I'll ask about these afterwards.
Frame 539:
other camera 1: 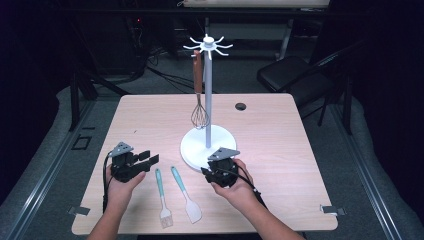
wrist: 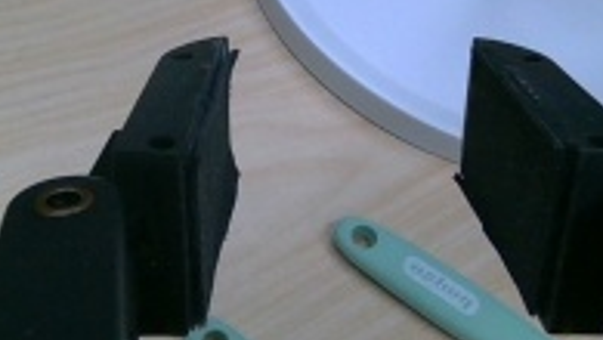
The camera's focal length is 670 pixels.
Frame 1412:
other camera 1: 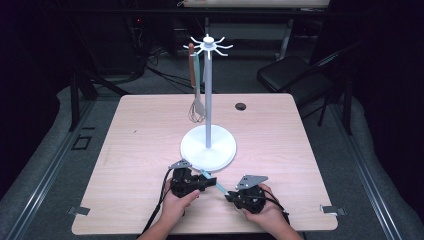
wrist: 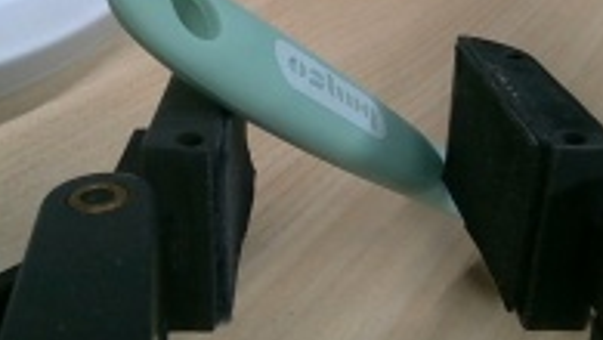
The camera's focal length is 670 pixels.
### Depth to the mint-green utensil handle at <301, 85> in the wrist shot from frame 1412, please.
93 mm

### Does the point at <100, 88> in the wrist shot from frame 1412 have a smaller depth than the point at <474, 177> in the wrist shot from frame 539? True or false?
False

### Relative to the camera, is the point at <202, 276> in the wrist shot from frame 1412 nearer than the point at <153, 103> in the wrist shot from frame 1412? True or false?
True

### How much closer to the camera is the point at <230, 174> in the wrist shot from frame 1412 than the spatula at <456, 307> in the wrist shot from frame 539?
110 mm

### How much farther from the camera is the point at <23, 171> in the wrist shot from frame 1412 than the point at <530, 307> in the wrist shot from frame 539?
36 mm

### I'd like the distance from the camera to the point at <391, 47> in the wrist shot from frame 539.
244 mm

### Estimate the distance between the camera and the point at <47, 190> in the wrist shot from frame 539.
77 mm

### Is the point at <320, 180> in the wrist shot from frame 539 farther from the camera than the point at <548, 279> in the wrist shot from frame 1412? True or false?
True

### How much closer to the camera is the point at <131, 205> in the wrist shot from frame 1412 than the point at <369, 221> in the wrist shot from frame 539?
133 mm

